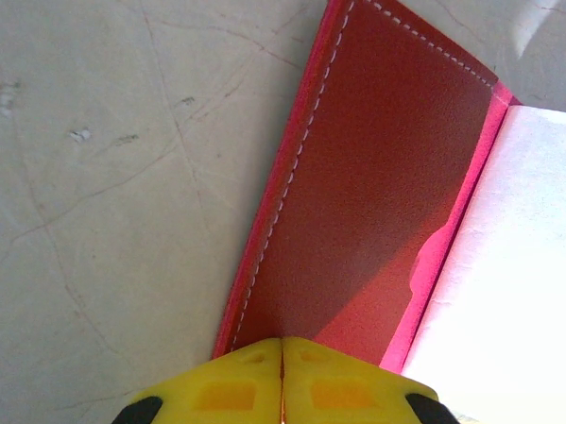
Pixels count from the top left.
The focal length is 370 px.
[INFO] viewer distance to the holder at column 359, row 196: 9cm
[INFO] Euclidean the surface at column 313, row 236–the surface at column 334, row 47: 4cm
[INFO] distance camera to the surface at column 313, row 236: 8cm
